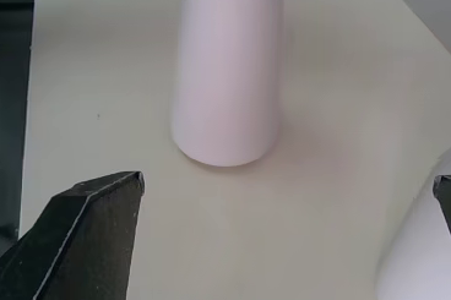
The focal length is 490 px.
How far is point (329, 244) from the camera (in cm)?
31.4
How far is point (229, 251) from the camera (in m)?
0.300
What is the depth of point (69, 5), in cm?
47.4
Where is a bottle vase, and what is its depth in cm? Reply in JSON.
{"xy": [430, 268], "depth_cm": 23.7}
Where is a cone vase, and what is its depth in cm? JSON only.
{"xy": [227, 54], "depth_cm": 28.4}
